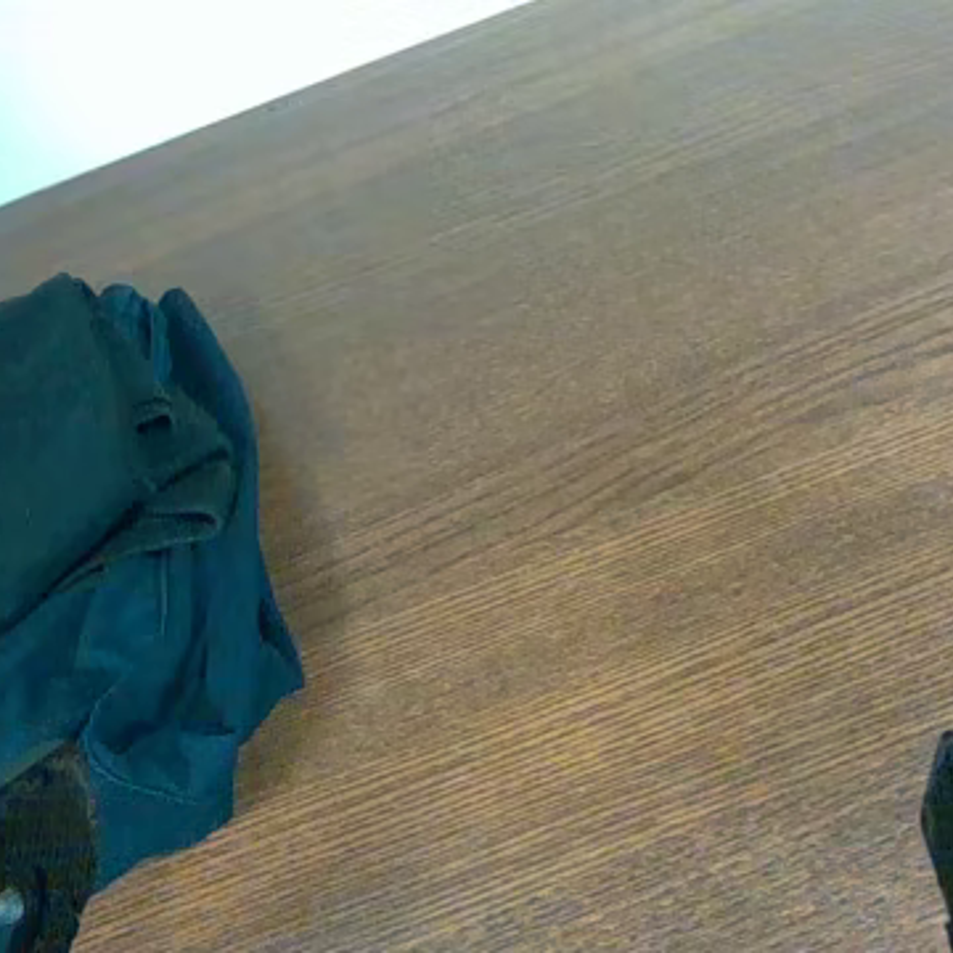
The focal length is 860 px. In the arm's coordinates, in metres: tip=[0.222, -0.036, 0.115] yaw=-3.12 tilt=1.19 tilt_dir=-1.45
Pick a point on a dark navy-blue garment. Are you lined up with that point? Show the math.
Dark navy-blue garment: pixel (138, 663)
Where the gripper would land, going straight down: below the image
Offset right in the image ≈ -0.132 m
Offset up in the image ≈ 0.082 m
Image right, in the arm's axes = (cos(yaw), sin(yaw)) = (cos(-3.12), sin(-3.12)) = (-1.000, -0.022)
Image up, in the arm's axes = (-sin(yaw), cos(yaw)) = (0.022, -1.000)
Move = offset right × image right + offset up × image up = -0.132 × (-1.000, -0.022) + 0.082 × (0.022, -1.000) = (0.134, -0.079) m
Goal = tip + move = (0.222, -0.036) + (0.134, -0.079) = (0.356, -0.115) m
Distance to move = √(0.134² + (-0.079)²) = 0.156 m
Lined up (within 0.02 m)? 0.156 ≥ 0.02, so no
